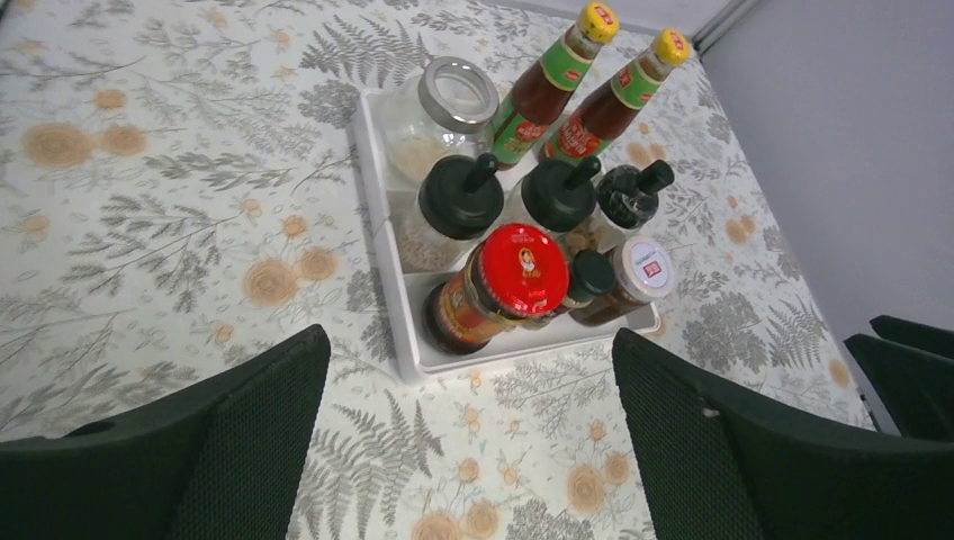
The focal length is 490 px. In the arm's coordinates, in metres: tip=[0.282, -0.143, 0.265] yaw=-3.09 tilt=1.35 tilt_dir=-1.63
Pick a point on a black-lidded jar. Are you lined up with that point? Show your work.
Black-lidded jar: at (458, 205)
Where the gripper would land if it went straight down: (324, 436)
Gap right in the picture ≈ 0.054 m
Gap up in the picture ≈ 0.149 m
Picture right, in the arm's axes = (cos(yaw), sin(yaw)) = (cos(-3.09), sin(-3.09)) = (-0.999, -0.052)
Picture up, in the arm's axes = (-sin(yaw), cos(yaw)) = (0.052, -0.999)
Move = gap right * picture right + gap up * picture up = 0.054 * (-0.999, -0.052) + 0.149 * (0.052, -0.999) = (-0.046, -0.152) m
New position = tip + move = (0.282, -0.143) + (-0.046, -0.152) = (0.236, -0.295) m
Distance to move = sqrt((-0.046)^2 + (-0.152)^2) = 0.159 m
Lined up (within 0.02 m)? 0.159 >= 0.02, so no
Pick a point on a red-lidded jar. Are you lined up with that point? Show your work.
Red-lidded jar: at (511, 281)
Where the gripper would land if it went straight down: (324, 436)
Gap right in the picture ≈ 0.081 m
Gap up in the picture ≈ 0.084 m
Picture right, in the arm's axes = (cos(yaw), sin(yaw)) = (cos(-3.09), sin(-3.09)) = (-0.999, -0.052)
Picture up, in the arm's axes = (-sin(yaw), cos(yaw)) = (0.052, -0.999)
Move = gap right * picture right + gap up * picture up = 0.081 * (-0.999, -0.052) + 0.084 * (0.052, -0.999) = (-0.077, -0.088) m
New position = tip + move = (0.282, -0.143) + (-0.077, -0.088) = (0.205, -0.231) m
Distance to move = sqrt((-0.077)^2 + (-0.088)^2) = 0.117 m
Lined up (within 0.02 m)? 0.117 >= 0.02, so no
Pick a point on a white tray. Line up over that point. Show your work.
White tray: at (425, 362)
Where the gripper would land if it went straight down: (324, 436)
Gap right in the picture ≈ 0.073 m
Gap up in the picture ≈ 0.063 m
Picture right, in the arm's axes = (cos(yaw), sin(yaw)) = (cos(-3.09), sin(-3.09)) = (-0.999, -0.052)
Picture up, in the arm's axes = (-sin(yaw), cos(yaw)) = (0.052, -0.999)
Move = gap right * picture right + gap up * picture up = 0.073 * (-0.999, -0.052) + 0.063 * (0.052, -0.999) = (-0.070, -0.067) m
New position = tip + move = (0.282, -0.143) + (-0.070, -0.067) = (0.212, -0.210) m
Distance to move = sqrt((-0.070)^2 + (-0.067)^2) = 0.097 m
Lined up already (within 0.02 m)? 0.097 >= 0.02, so no
